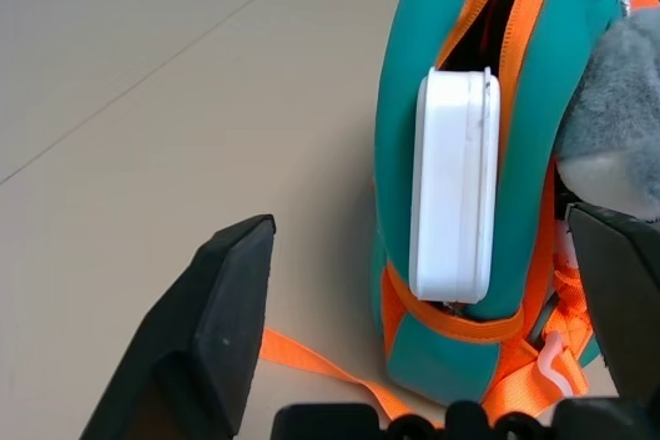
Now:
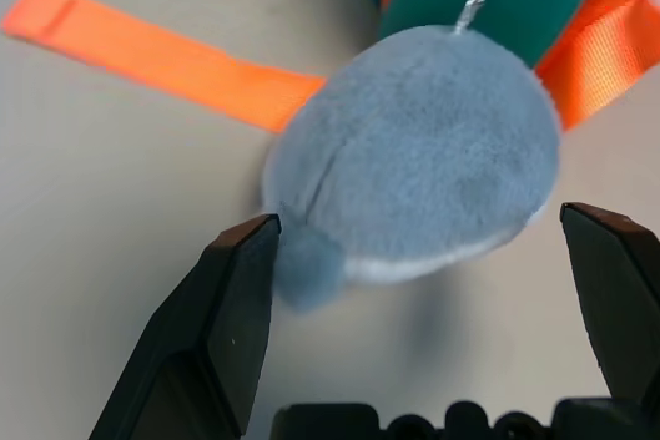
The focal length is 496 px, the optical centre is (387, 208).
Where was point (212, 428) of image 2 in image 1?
on the gripper
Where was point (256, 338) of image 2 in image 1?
on the gripper
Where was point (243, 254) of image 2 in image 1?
on the gripper
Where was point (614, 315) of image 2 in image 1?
on the gripper
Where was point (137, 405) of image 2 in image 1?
on the gripper
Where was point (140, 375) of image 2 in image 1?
on the gripper
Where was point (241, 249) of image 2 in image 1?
on the gripper
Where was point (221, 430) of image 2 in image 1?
on the gripper
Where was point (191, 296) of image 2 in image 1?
on the gripper
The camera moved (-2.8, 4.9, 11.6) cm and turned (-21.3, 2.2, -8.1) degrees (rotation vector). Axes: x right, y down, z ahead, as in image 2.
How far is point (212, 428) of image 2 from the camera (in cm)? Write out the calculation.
Match in image 1: it moves with the camera, so can't triangulate
Depth ≈ 8.5 cm
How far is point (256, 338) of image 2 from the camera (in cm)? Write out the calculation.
Match in image 1: it moves with the camera, so can't triangulate
Depth ≈ 10.2 cm
